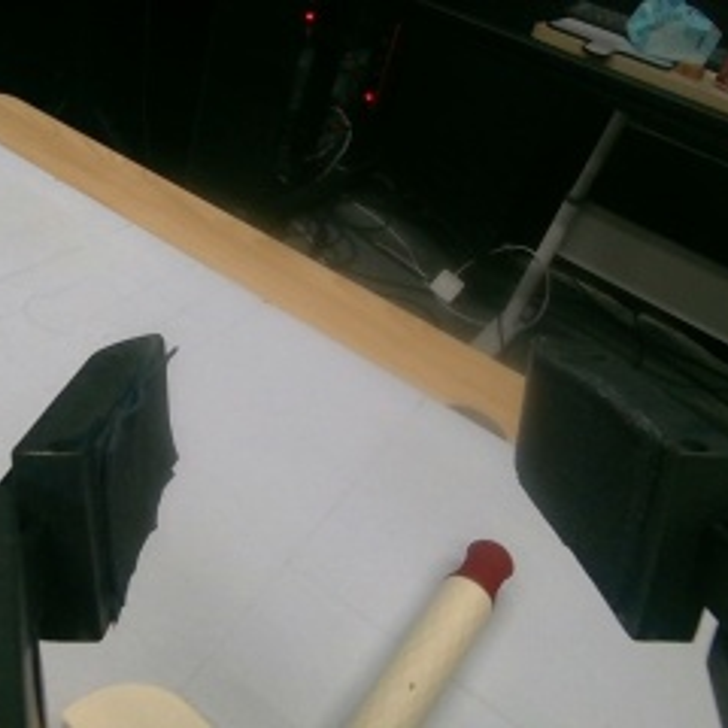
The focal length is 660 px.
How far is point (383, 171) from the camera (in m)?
2.012
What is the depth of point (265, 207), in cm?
171.6
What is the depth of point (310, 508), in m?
0.316
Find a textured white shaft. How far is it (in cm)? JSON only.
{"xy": [407, 690], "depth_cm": 23.7}
